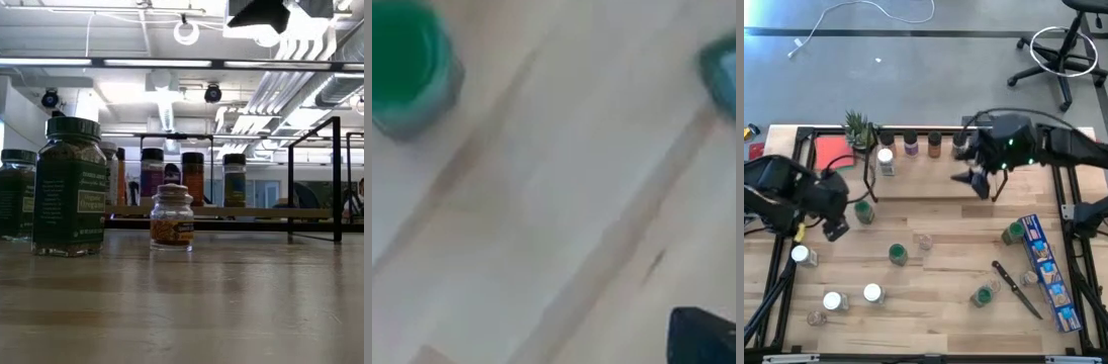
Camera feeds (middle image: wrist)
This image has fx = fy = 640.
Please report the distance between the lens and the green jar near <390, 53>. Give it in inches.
8.5 inches
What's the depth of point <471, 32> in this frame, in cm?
32.6 centimeters
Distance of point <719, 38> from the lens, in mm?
347 millimeters
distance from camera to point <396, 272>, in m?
0.324 meters
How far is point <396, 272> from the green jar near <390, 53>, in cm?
14.4 centimeters
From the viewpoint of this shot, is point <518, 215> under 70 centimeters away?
Yes
